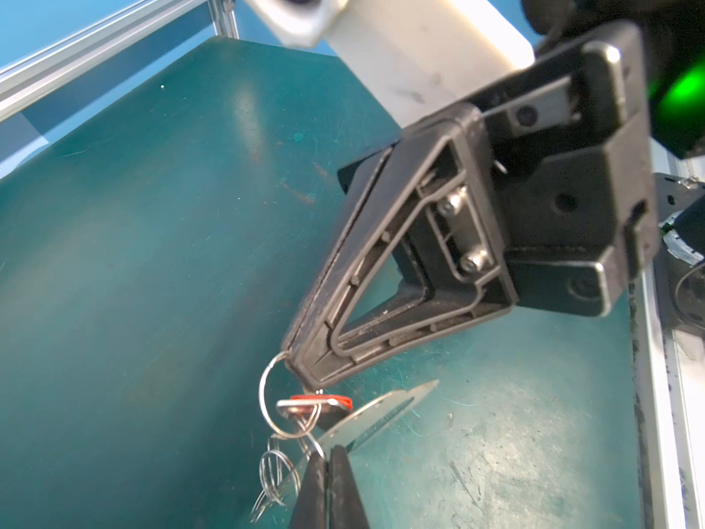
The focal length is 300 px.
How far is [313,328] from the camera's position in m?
0.087

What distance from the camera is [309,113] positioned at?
1.506 feet

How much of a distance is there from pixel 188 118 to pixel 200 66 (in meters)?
0.158

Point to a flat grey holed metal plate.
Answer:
[375, 417]

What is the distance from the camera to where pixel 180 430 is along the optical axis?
0.201m

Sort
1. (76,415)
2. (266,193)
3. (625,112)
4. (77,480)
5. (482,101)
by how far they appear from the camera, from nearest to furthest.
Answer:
(625,112)
(482,101)
(77,480)
(76,415)
(266,193)

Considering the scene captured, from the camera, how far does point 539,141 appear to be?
0.093 metres

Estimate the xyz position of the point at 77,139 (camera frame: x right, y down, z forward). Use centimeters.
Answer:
(-38.8, -16.5, 39.9)

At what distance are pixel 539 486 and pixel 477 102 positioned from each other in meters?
0.231

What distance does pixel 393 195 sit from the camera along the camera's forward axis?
9.1cm

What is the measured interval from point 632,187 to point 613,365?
9.55 inches

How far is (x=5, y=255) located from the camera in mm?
281

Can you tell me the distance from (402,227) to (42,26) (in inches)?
21.90

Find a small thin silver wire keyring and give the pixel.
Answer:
(262,401)

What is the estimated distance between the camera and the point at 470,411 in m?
0.227

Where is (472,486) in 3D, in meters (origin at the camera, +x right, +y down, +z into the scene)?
(0.082, 0.142, 0.198)

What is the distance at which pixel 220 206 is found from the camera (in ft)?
1.110

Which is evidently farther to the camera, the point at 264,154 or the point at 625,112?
the point at 264,154

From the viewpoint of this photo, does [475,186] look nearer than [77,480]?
Yes
